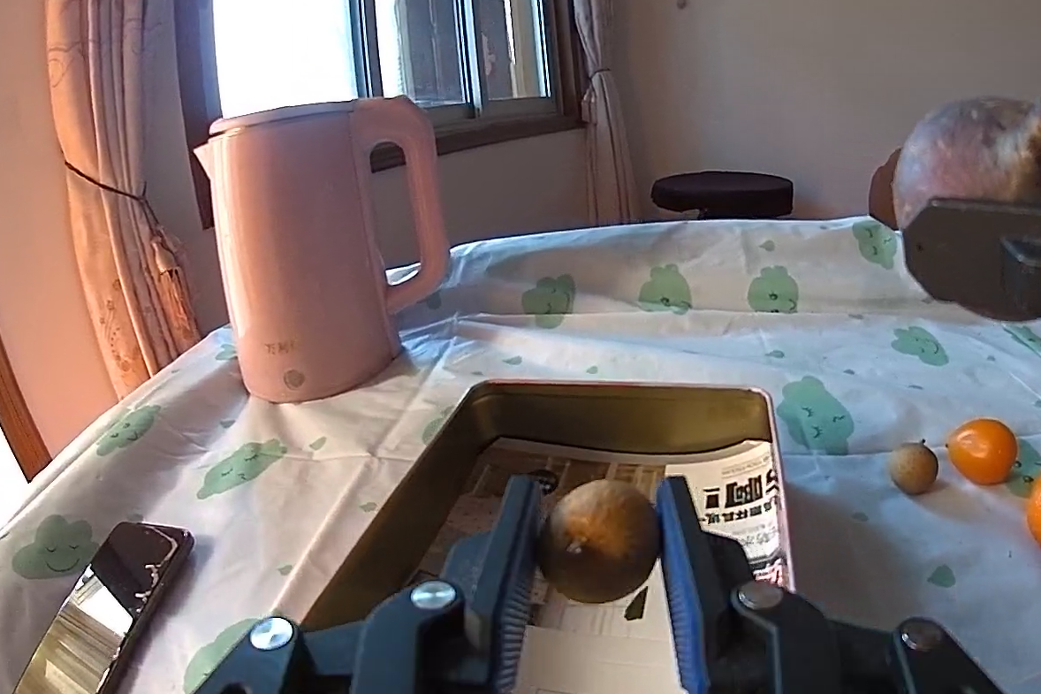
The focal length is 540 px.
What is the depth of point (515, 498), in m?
0.11
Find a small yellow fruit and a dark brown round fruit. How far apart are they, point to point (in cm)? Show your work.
Small yellow fruit: pixel (914, 463), depth ≈ 22.5 cm
Dark brown round fruit: pixel (600, 544), depth ≈ 10.1 cm
Gap in the image plane ≈ 15.3 cm
Depth gap = 22.5 - 10.1 = 12.4 cm
Distance = sqrt(gap in the image plane^2 + depth gap^2) = sqrt(15.3^2 + 12.4^2) = 19.7 cm
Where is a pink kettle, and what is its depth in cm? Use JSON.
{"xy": [310, 300], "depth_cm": 34.8}
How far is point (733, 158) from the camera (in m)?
2.43
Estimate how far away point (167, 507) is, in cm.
24.8
